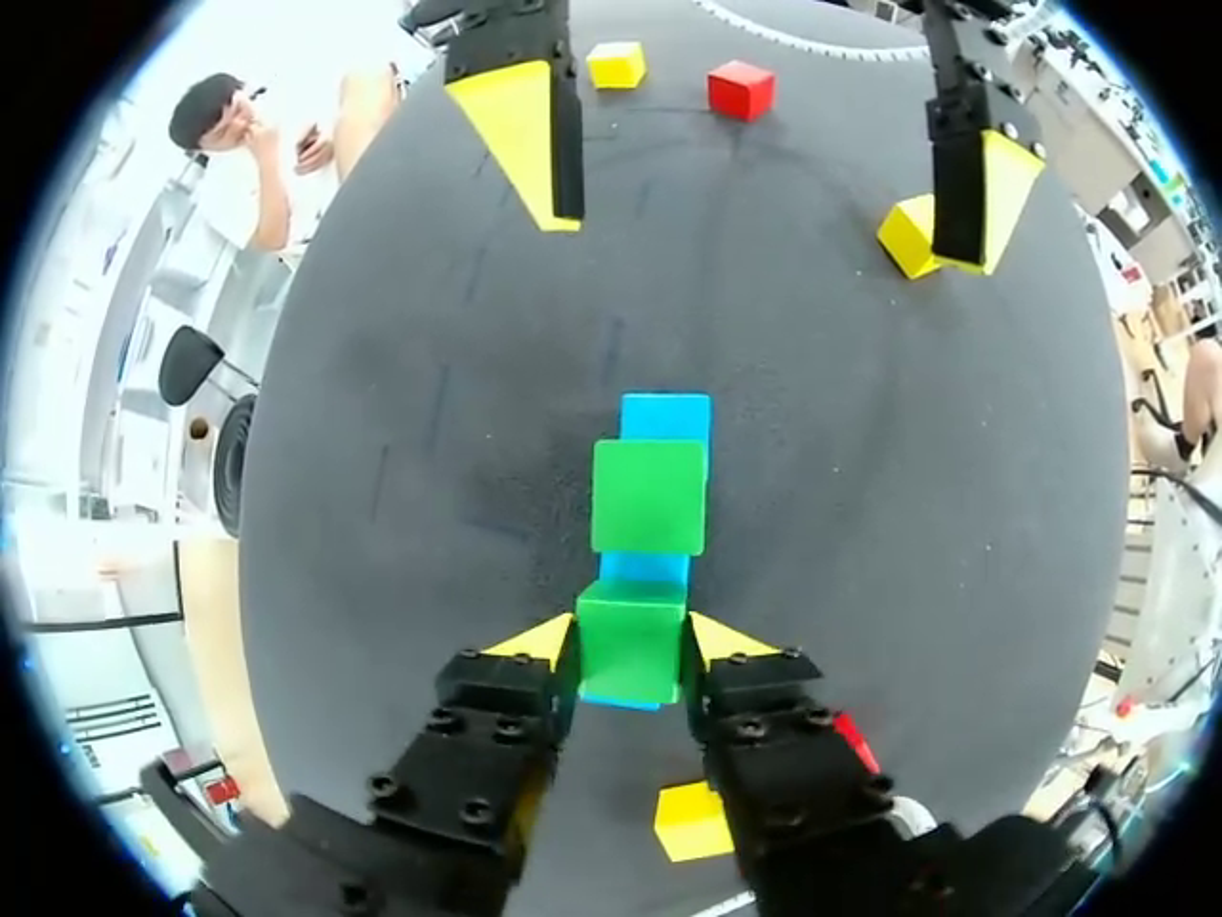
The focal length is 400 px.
Told to pick the object farther left in the photo, which should the robot choose: the yellow cube located at 905,234 or the green cube located at 646,478? -> the green cube
If the yellow cube located at 905,234 should be pushed away from the green cube located at 646,478, do the fingers go on its left or right side in the camera image? -> left
